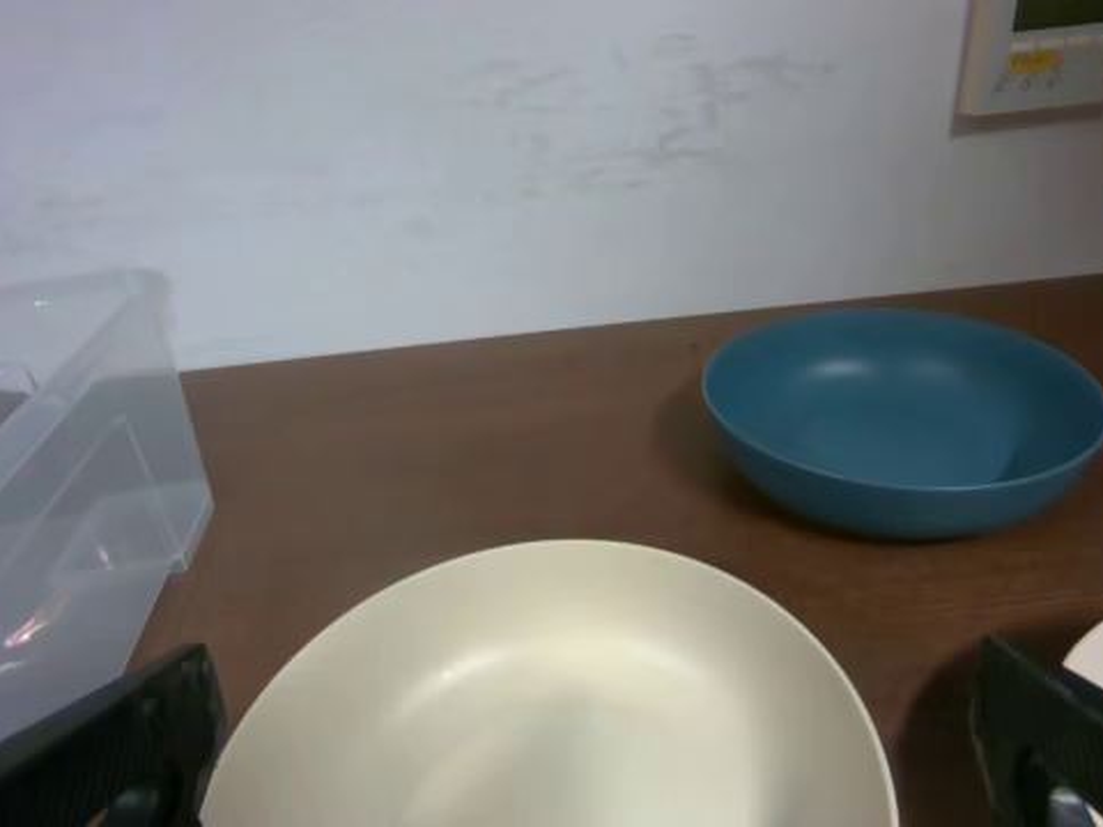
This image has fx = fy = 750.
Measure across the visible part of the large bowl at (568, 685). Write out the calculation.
Real size ~ 19.2 cm
Opposite edges: (270, 684), (851, 684)
Apparent size = 851 - 270 = 581 px
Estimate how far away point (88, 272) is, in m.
0.582
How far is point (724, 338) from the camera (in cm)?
58.7
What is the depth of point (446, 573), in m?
0.294
